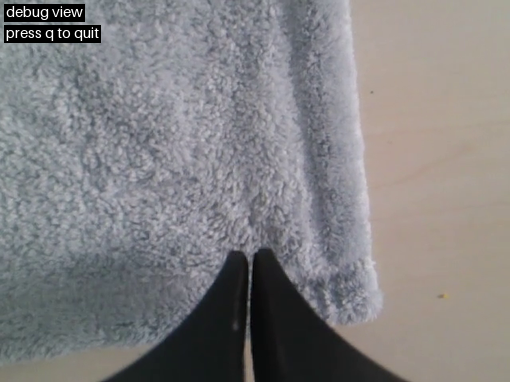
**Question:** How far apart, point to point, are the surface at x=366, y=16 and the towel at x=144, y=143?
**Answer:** 0.099 metres

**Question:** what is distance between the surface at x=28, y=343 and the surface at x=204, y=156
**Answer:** 0.104 metres

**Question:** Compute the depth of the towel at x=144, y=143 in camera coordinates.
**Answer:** 0.155 metres

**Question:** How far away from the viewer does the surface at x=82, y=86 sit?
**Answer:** 0.152 metres

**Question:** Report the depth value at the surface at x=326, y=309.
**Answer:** 0.165 metres

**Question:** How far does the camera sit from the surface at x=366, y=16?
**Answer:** 0.153 metres

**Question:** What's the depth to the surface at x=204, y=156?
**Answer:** 0.157 metres

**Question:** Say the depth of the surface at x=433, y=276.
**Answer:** 0.170 metres

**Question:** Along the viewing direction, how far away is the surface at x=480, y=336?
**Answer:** 0.175 metres

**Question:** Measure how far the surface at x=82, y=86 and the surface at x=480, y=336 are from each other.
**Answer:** 0.198 metres

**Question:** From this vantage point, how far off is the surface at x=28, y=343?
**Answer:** 0.160 metres

